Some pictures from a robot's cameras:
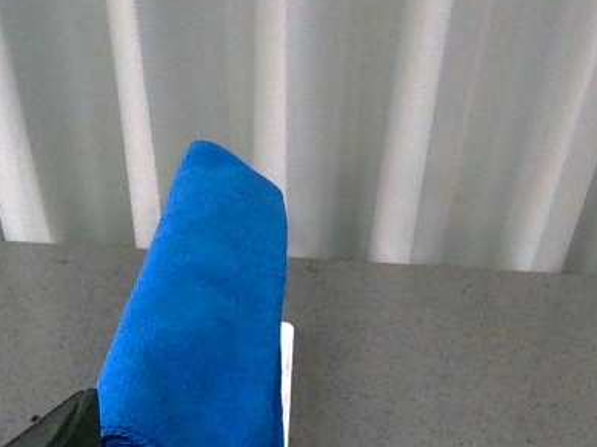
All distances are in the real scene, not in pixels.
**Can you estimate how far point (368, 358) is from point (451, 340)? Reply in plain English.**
Taking depth into account, point (451, 340) and point (368, 358) are 9.2 cm apart.

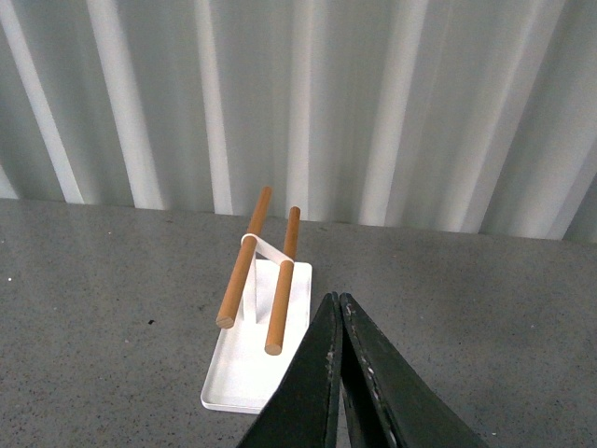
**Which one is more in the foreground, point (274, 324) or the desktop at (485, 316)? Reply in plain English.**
Checking point (274, 324) against the desktop at (485, 316), the one with less depth is point (274, 324).

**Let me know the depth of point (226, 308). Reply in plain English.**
Point (226, 308) is at a depth of 29.6 cm.

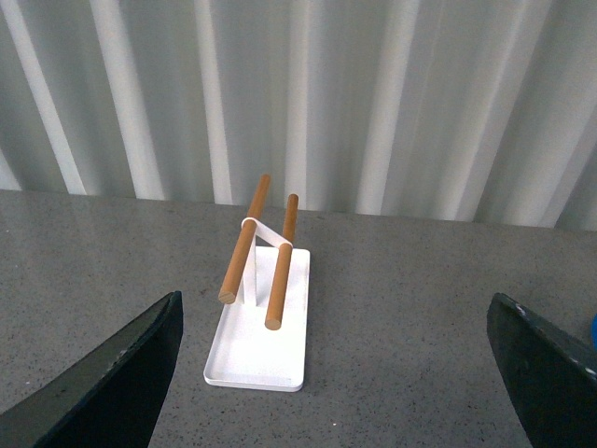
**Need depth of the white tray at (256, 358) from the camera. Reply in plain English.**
From where the picture was taken, the white tray at (256, 358) is about 41.6 cm away.

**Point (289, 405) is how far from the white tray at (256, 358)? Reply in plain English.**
The straight-line distance between the white tray at (256, 358) and point (289, 405) is 6.7 cm.

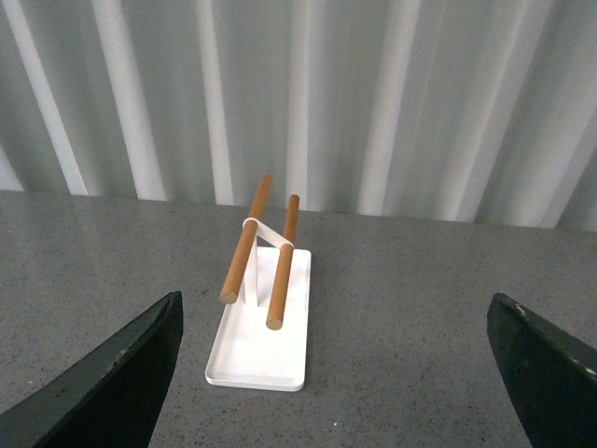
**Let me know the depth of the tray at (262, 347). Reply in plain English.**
The picture puts the tray at (262, 347) at a depth of 43.3 cm.

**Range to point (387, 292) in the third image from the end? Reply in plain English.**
Point (387, 292) in the third image from the end appears at a camera distance of 53.7 cm.

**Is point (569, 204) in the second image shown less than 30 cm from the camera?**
No

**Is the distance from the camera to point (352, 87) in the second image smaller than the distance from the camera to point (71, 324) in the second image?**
No

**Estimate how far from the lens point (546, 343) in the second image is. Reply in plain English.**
The distance from the camera to point (546, 343) in the second image is 46.5 cm.

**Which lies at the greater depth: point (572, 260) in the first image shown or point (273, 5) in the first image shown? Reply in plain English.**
As for point (572, 260) in the first image shown and point (273, 5) in the first image shown, the farther away is point (572, 260) in the first image shown.

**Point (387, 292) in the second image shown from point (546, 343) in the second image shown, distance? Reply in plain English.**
Point (387, 292) in the second image shown and point (546, 343) in the second image shown sit about 20.4 cm from each other.

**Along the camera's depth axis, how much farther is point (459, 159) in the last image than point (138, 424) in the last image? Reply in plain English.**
With point (138, 424) in the last image set to zero depth, point (459, 159) in the last image sits at 57.5 cm.

